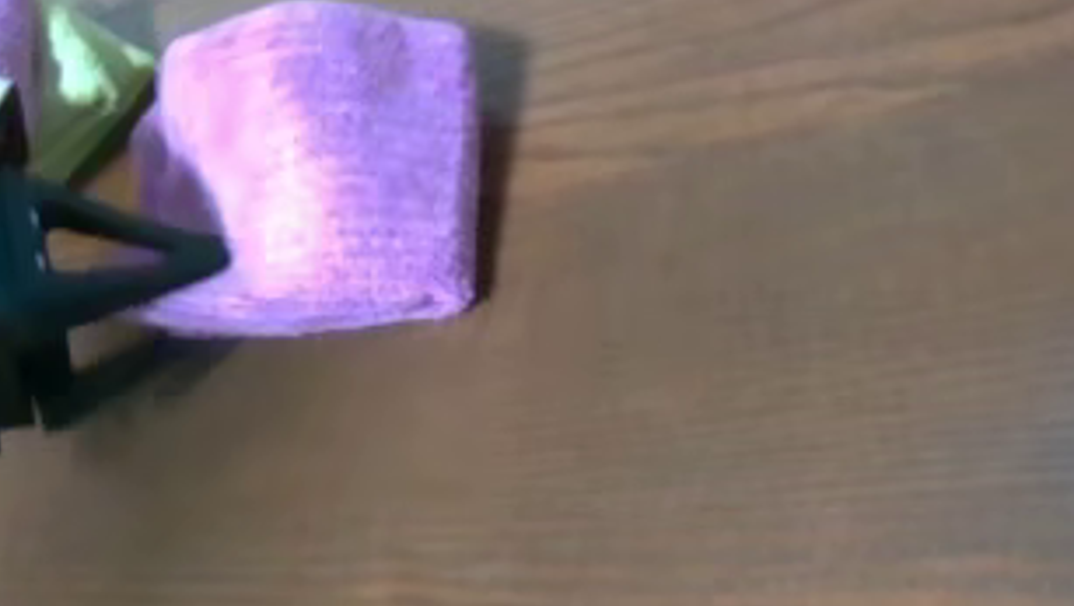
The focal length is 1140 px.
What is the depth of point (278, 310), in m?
0.404
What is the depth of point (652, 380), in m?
0.352
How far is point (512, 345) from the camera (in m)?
0.386
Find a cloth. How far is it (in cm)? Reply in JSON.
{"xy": [306, 145], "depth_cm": 38.6}
